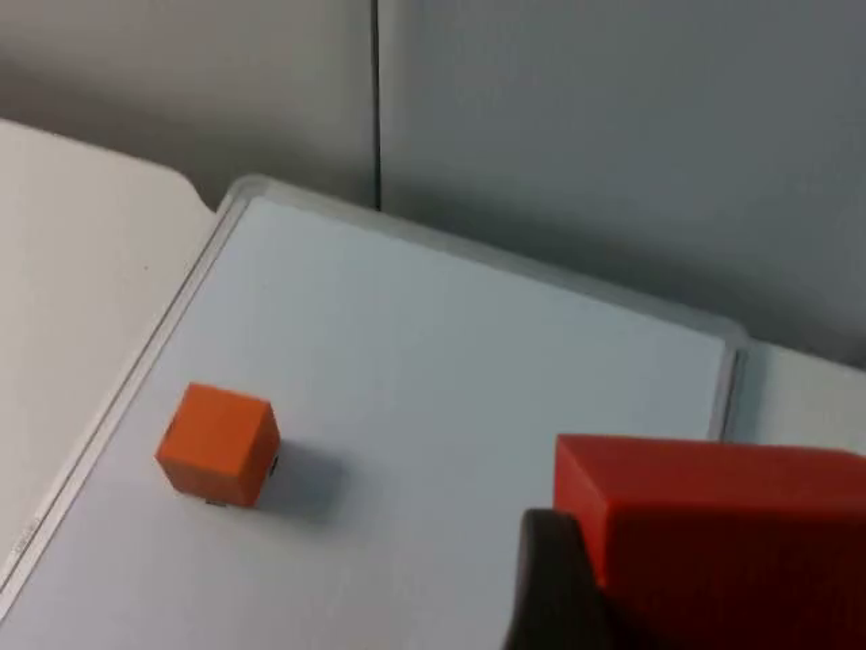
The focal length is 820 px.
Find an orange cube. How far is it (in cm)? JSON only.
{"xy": [217, 443], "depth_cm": 47.2}
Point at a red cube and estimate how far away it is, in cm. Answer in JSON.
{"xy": [719, 536], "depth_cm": 9.6}
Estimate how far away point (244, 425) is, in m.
0.478
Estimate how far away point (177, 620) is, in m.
0.475
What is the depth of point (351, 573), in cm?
49.3
